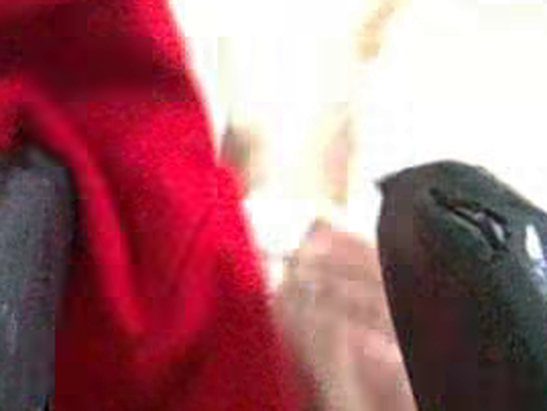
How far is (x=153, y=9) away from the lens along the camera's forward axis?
0.329 ft

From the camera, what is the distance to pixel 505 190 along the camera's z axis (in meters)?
0.087

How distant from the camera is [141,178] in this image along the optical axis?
0.101 m

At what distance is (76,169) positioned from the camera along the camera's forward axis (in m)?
0.098

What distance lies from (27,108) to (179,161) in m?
0.020

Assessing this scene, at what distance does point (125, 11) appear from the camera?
97 mm

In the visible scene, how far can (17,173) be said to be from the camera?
0.279 ft

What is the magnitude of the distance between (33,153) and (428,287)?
46 mm

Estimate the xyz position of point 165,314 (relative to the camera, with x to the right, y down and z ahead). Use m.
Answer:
(-0.013, 0.013, 0.101)

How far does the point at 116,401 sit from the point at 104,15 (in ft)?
0.153

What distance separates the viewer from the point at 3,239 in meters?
0.073

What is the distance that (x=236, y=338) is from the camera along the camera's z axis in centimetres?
10.2

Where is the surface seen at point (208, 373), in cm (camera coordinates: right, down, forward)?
(-0.8, 2.0, 10.1)

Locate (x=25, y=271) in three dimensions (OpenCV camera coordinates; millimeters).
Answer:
(-22, 6, 73)

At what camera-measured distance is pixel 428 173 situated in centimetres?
9.3

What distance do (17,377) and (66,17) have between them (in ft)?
0.144
